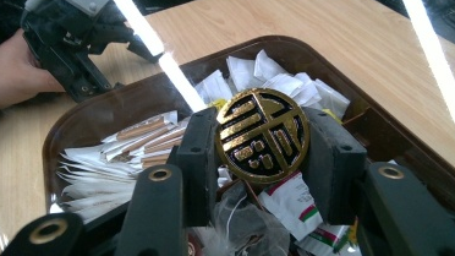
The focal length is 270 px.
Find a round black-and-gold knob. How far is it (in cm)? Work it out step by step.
Position in the image: (262, 135)
Edge pixels: (262, 88), (262, 183)
Apparent size = 183 − 88 = 95 px
Physical size ≈ 3.3 cm
Distance = focal length × physical size / apparent size = 270 × 3.3 / 95 = 9.4 cm
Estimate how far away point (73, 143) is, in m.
0.231
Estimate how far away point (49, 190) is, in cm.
18.5
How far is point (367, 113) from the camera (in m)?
0.227
